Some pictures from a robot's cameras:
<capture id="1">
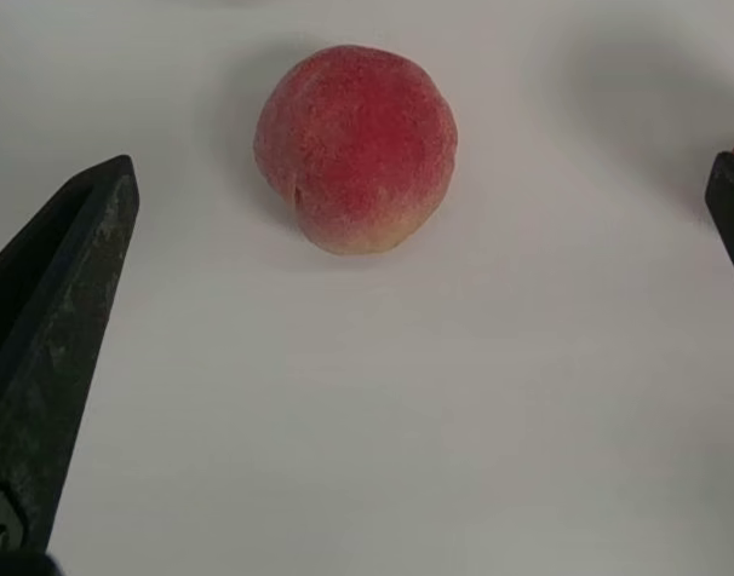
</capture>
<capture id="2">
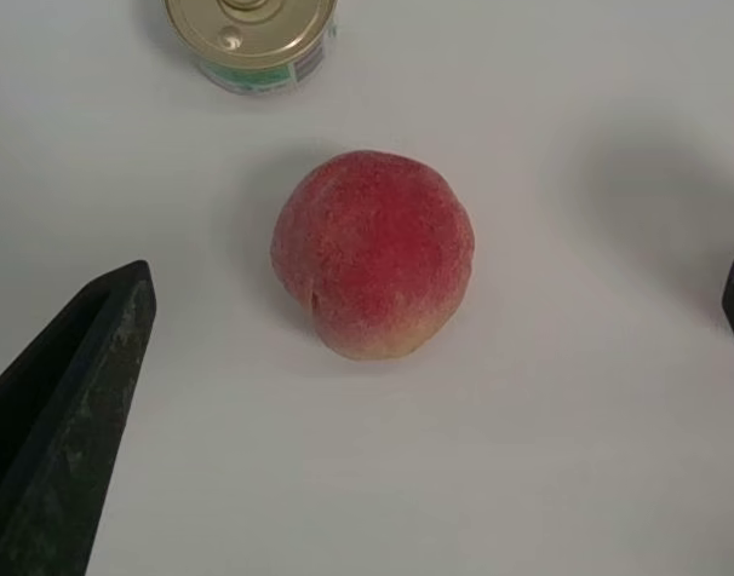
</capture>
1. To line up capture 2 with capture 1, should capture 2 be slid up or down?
Up
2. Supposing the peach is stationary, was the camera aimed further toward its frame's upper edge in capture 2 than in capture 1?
Yes
